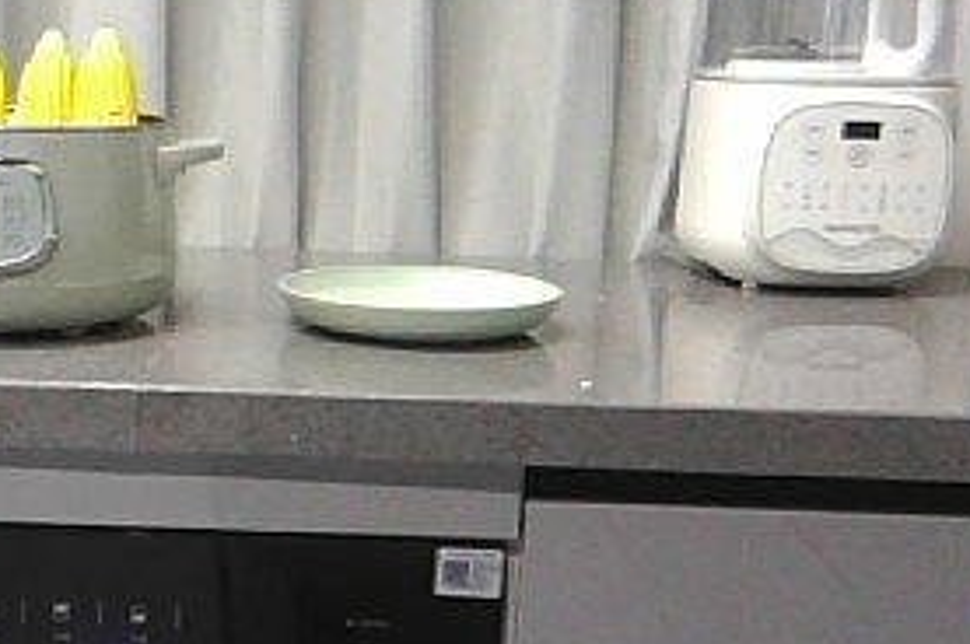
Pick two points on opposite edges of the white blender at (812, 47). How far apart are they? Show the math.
Real span ~ 21.5 cm
Edge pixels: (703, 40), (955, 57)
Apparent span = sqrt((955 - 703)**2 + (57 - 40)**2) = 253 px
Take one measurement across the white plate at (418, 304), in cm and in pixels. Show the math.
Real span ~ 17.7 cm
Edge pixels: (288, 304), (555, 304)
Apparent span = 555 - 288 = 267 px
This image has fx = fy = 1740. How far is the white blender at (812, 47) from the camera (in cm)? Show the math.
Distance from the camera = focal length * real span / apparent span = 1740 * 21.5 / 253 = 147.9 cm
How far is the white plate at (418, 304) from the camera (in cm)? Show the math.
Distance from the camera = focal length * real span / apparent span = 1740 * 17.7 / 267 = 115.3 cm
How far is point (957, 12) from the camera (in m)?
1.38
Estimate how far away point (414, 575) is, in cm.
103.9
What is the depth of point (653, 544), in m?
1.02
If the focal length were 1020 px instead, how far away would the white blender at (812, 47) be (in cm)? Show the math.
Distance from the camera = focal length * real span / apparent span = 1020 * 21.5 / 253 = 86.7 cm
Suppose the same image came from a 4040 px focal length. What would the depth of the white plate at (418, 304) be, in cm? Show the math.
Distance from the camera = focal length * real span / apparent span = 4040 * 17.7 / 267 = 267.8 cm
